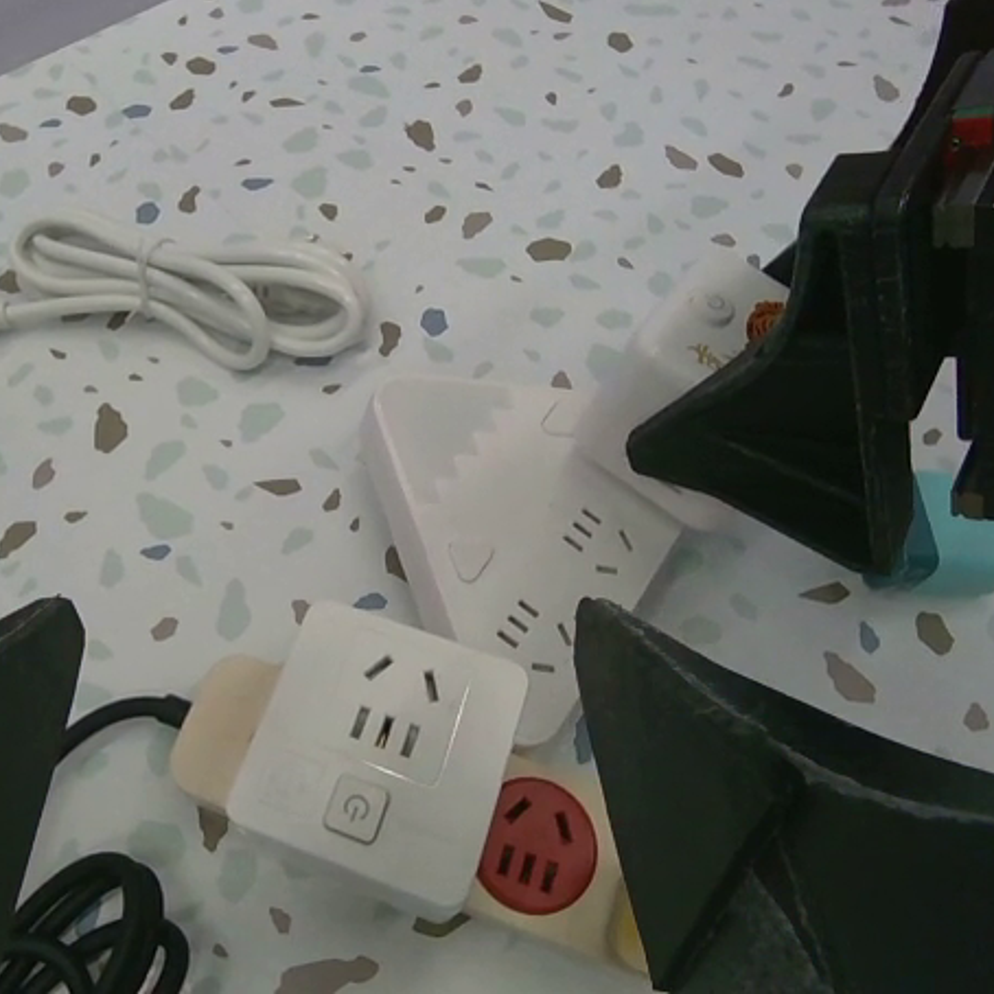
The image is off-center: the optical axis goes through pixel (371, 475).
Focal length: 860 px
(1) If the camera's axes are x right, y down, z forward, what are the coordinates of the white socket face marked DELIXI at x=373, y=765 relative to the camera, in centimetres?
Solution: (0.1, 6.8, 19.9)
